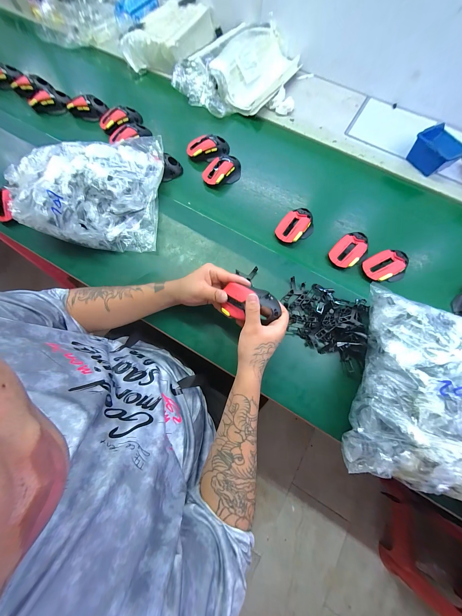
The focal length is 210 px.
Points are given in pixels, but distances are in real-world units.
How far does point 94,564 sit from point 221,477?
0.185m

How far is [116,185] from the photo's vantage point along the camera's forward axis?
0.468 meters

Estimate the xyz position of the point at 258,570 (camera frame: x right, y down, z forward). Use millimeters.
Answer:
(115, 1080, 859)

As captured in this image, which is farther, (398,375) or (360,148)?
(360,148)

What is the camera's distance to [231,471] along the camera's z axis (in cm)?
30.7

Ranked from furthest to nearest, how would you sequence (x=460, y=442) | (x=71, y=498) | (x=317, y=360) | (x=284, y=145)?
1. (x=284, y=145)
2. (x=317, y=360)
3. (x=460, y=442)
4. (x=71, y=498)

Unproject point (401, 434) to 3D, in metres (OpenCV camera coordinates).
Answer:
(0.248, 0.183, 0.304)

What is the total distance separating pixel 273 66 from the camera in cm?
68.4

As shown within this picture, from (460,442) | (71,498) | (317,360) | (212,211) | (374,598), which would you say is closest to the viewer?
(71,498)

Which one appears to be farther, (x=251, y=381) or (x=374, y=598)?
(x=374, y=598)

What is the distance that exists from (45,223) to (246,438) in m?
0.576

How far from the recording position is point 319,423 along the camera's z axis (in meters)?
0.414

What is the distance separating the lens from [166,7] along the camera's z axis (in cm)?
66.5

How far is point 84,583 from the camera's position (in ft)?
0.470

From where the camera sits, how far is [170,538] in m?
0.204

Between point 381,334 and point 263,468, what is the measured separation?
96.6 cm

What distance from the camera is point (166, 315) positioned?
0.462m

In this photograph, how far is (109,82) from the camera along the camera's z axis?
0.736 m

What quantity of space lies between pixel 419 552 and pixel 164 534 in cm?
130.4

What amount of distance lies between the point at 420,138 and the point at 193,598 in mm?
931

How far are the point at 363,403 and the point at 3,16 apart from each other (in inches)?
64.09

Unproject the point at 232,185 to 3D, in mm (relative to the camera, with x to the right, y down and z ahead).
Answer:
(3, -338, 576)

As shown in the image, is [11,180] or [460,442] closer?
[460,442]
